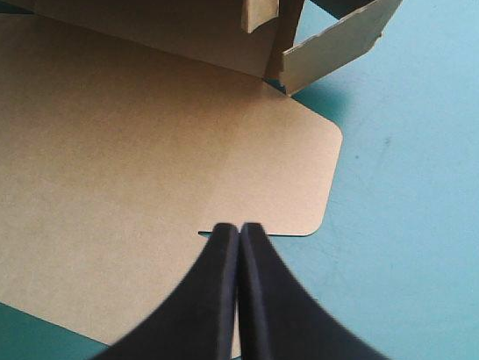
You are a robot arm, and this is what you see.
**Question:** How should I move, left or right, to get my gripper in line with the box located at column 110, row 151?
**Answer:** Left

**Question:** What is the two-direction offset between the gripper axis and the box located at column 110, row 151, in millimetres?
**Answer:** Left 118 mm / down 83 mm

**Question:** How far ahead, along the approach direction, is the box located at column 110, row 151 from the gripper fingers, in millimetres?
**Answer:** Approx. 277 mm

